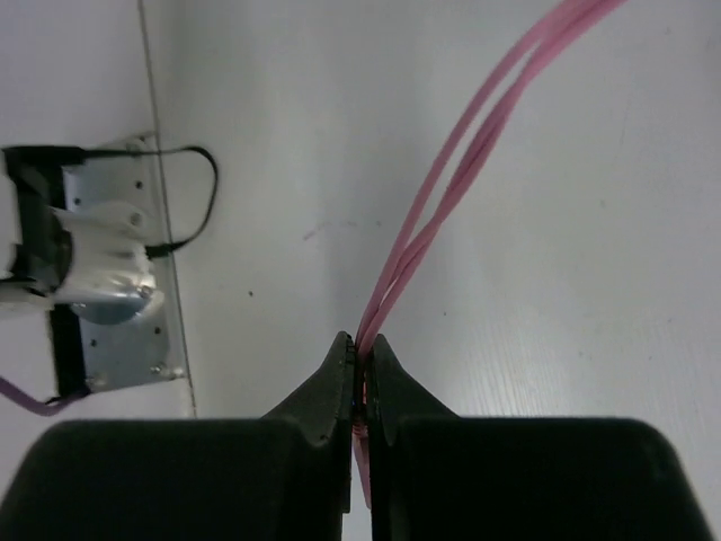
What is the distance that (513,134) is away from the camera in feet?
1.016

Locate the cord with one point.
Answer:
(451, 186)

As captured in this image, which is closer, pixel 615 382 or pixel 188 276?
pixel 615 382

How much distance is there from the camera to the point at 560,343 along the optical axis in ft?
0.968

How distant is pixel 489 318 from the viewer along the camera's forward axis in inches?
12.03

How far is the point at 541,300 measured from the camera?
0.299 m

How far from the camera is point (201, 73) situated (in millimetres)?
363

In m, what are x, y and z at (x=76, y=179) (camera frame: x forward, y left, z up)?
(0.359, 0.237, 0.077)

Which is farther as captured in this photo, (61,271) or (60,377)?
(60,377)

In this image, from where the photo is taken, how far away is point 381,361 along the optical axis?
0.113 meters

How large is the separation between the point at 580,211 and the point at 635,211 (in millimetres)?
34

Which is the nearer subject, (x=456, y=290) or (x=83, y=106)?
(x=456, y=290)

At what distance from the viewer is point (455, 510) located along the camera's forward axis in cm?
3.0

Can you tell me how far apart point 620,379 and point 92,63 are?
0.483 meters

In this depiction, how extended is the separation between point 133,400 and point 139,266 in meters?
0.111

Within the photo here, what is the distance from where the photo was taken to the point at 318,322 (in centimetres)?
33.0

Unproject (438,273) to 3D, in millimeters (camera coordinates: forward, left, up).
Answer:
(314, -52, 0)

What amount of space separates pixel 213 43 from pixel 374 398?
0.370 meters
